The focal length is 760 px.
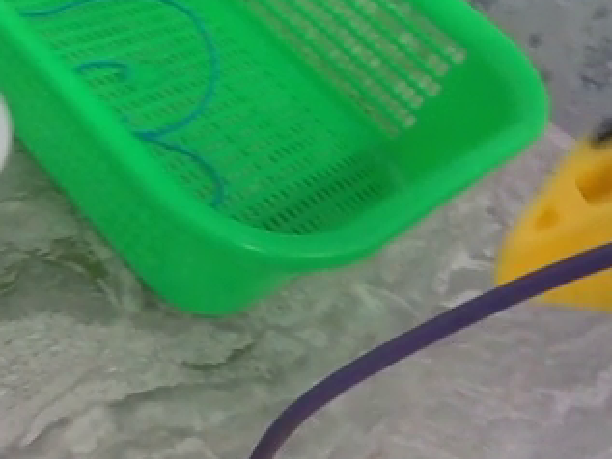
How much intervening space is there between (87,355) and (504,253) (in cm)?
20.5

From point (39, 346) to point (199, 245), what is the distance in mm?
99

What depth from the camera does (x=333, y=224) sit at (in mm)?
428

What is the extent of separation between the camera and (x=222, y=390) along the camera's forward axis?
33.6cm

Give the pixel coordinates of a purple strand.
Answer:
(390, 351)

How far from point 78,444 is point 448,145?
275 mm

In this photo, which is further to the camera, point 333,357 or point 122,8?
point 122,8

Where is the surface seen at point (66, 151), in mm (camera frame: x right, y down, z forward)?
(-106, -35, 326)

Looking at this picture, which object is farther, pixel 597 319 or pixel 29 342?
pixel 597 319

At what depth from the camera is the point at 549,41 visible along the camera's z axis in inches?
25.99

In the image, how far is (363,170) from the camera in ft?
1.548

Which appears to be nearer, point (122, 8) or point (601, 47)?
point (122, 8)

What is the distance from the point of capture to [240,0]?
1.698ft

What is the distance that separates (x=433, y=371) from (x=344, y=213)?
10.3 cm

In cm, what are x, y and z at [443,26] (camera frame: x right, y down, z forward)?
(7.7, -11.5, 44.9)

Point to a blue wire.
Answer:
(215, 72)

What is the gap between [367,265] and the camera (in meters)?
0.427

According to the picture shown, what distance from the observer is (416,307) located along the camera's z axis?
42.0 centimetres

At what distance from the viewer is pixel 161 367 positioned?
0.331 meters
